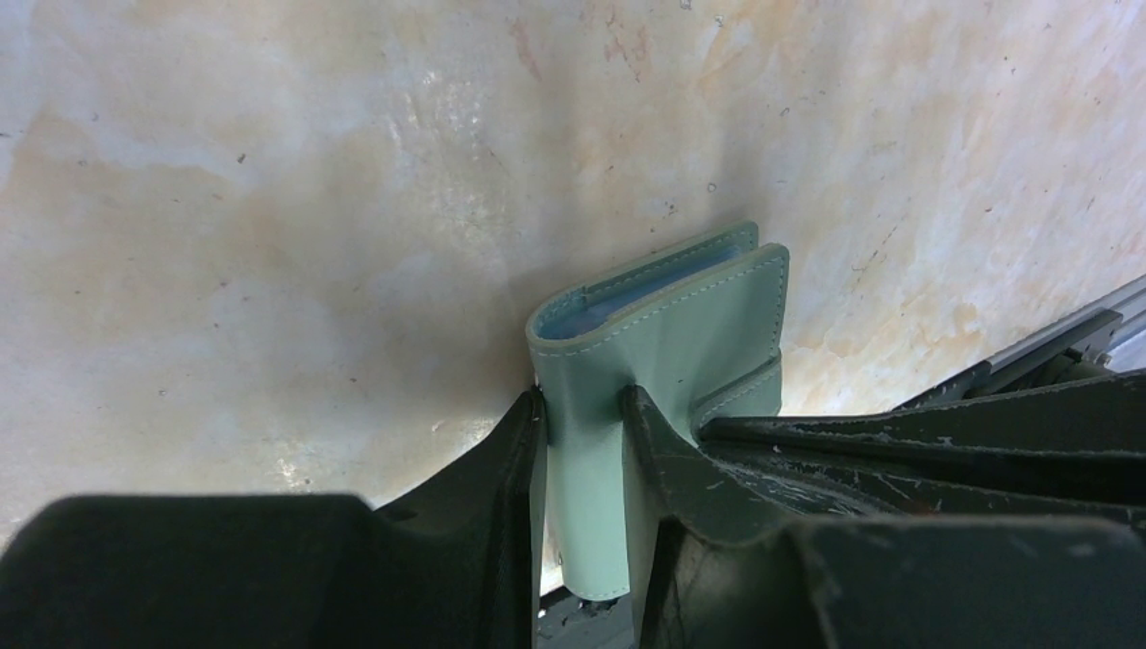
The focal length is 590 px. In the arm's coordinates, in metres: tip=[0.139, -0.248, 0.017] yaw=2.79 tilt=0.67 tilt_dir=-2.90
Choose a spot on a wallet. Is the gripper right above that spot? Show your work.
Wallet: at (666, 327)
Spot straight below the gripper: (582, 400)
Offset right in the picture ≈ 0.018 m
Offset up in the picture ≈ 0.020 m
Picture right, in the arm's axes = (cos(yaw), sin(yaw)) = (cos(2.79), sin(2.79)) = (-0.939, 0.344)
Picture up, in the arm's axes = (-sin(yaw), cos(yaw)) = (-0.344, -0.939)
Move = offset right × picture right + offset up × picture up = 0.018 × (-0.939, 0.344) + 0.020 × (-0.344, -0.939) = (-0.024, -0.013) m
Target = tip + move = (0.139, -0.248) + (-0.024, -0.013) = (0.115, -0.261) m
Length of the move = √((-0.024)² + (-0.013)²) = 0.027 m
Lined up (within 0.02 m)? 0.027 ≥ 0.02, so no
